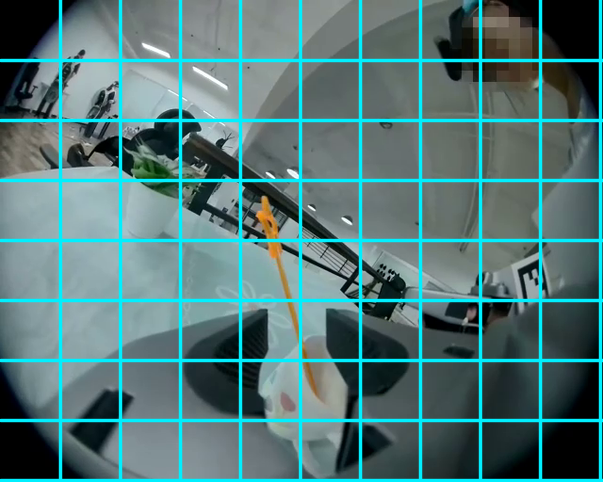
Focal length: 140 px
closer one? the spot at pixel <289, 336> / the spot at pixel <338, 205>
The spot at pixel <289, 336>
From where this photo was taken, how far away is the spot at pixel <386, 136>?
Approximately 2.18 m
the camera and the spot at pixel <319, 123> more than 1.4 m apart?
Yes
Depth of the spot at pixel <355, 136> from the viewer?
Approximately 2.69 m
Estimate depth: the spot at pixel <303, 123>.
Approximately 3.15 m
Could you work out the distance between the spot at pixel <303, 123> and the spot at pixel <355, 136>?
Approximately 1.45 m
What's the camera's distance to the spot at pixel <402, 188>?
Approximately 3.25 m
